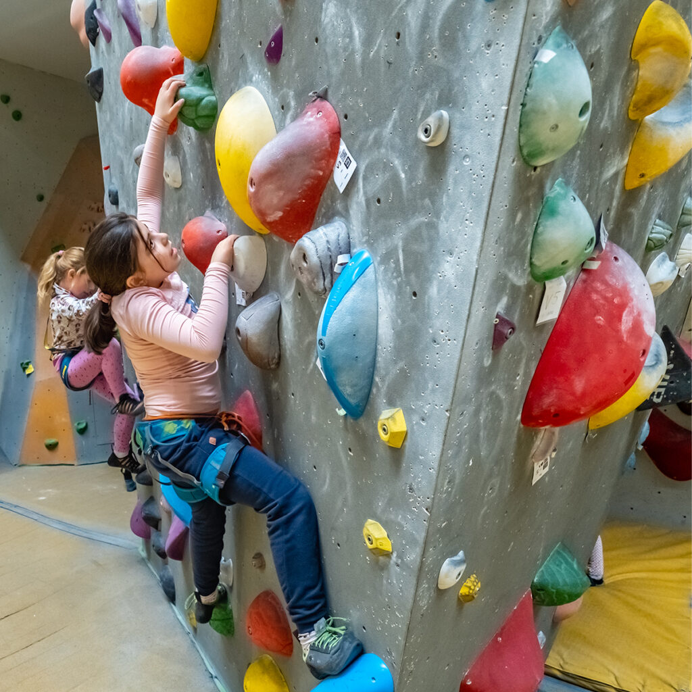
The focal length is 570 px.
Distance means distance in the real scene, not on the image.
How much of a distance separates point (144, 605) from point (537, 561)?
1654mm

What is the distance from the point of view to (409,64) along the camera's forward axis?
84 centimetres

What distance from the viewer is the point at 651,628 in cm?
224

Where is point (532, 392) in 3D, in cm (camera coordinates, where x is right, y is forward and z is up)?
(34, 104, -9)

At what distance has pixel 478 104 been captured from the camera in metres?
0.76

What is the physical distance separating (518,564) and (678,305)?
855 mm

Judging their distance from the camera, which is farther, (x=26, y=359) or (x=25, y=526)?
(x=26, y=359)

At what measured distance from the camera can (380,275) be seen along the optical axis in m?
0.96

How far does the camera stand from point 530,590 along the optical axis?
59.9 inches

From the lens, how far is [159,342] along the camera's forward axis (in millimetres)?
1294

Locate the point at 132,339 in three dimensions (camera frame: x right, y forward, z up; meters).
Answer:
(-0.51, 1.38, 0.02)

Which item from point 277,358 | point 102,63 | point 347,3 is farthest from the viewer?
point 102,63

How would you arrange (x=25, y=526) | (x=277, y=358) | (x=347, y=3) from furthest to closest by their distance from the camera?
(x=25, y=526) > (x=277, y=358) > (x=347, y=3)

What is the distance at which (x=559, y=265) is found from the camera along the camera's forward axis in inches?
34.7

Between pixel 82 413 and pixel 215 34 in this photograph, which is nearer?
pixel 215 34

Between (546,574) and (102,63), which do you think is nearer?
(546,574)

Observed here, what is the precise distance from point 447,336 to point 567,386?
0.95 ft

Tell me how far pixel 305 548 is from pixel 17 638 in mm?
1554

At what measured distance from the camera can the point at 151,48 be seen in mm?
1474

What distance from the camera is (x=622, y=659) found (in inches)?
83.7

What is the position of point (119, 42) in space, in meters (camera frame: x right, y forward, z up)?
(-0.72, 1.84, 0.97)

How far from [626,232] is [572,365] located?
1.06ft

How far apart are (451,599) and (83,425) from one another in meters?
3.56
